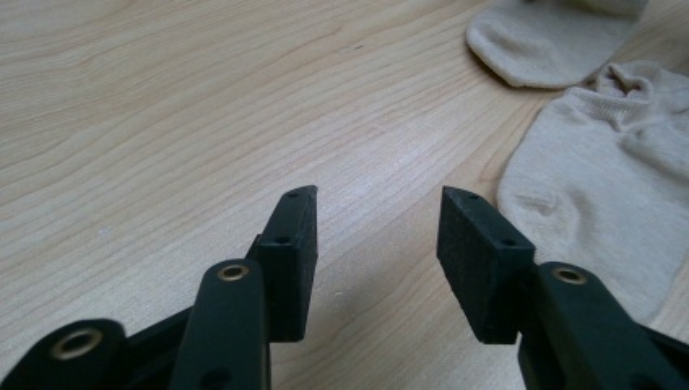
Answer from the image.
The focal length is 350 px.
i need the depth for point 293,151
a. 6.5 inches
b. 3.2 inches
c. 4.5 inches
a

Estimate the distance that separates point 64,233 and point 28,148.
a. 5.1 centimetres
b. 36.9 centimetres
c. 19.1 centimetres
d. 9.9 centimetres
a

